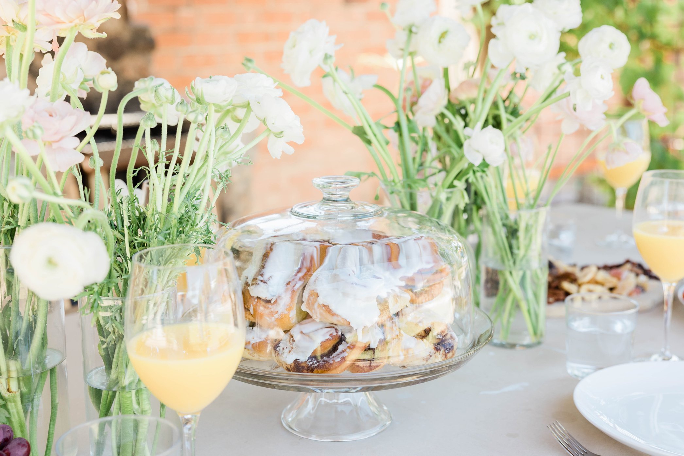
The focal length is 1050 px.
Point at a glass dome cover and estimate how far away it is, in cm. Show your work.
Location: (351, 287)
Opposite edges: (238, 272), (472, 301)
Apparent size = √((472 − 238)² + (301 − 272)²) = 236 px
True size ≈ 24.4 cm
Distance = focal length × true size ÷ apparent size = 1050 × 24.4 ÷ 236 = 108.6 cm
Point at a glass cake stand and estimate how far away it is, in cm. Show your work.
Location: (352, 391)
Opposite edges: (235, 378), (487, 342)
Apparent size = √((487 − 235)² + (378 − 342)²) = 255 px
True size ≈ 27.5 cm
Distance = focal length × true size ÷ apparent size = 1050 × 27.5 ÷ 255 = 113.2 cm
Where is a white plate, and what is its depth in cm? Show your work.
Location: (641, 298)
Opposite edges: (546, 312), (683, 288)
Apparent size = √((683 − 546)² + (312 − 288)²) = 139 px
True size ≈ 19.7 cm
Distance = focal length × true size ÷ apparent size = 1050 × 19.7 ÷ 139 = 148.8 cm
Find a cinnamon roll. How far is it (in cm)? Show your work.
Location: (352, 289)
Opposite edges: (308, 283), (408, 297)
Apparent size = √((408 − 308)² + (297 − 283)²) = 101 px
True size ≈ 10.3 cm
Distance = focal length × true size ÷ apparent size = 1050 × 10.3 ÷ 101 = 107.1 cm
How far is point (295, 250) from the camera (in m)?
1.094
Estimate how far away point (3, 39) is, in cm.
101.8
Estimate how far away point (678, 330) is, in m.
1.418
